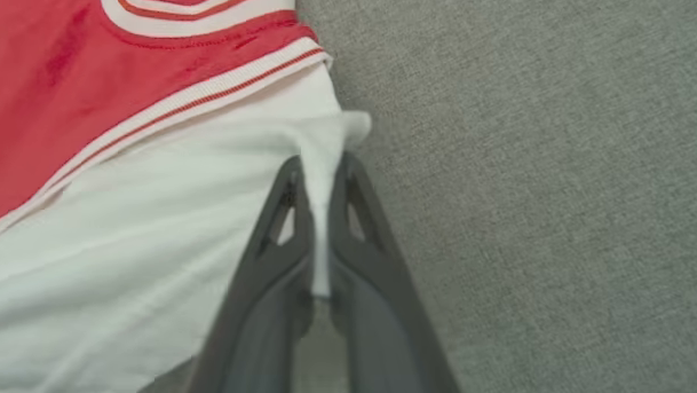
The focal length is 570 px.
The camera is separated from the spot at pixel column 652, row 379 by 16.6 centimetres.
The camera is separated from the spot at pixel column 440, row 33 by 21.4 centimetres.
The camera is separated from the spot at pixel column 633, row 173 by 18.2 centimetres.
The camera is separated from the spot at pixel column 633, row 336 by 16.9 centimetres.
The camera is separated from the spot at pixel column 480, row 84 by 20.3 centimetres.
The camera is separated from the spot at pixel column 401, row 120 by 20.6 centimetres.
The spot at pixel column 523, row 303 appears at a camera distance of 17.8 centimetres.
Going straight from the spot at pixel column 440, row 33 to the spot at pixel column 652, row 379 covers 13.0 centimetres.
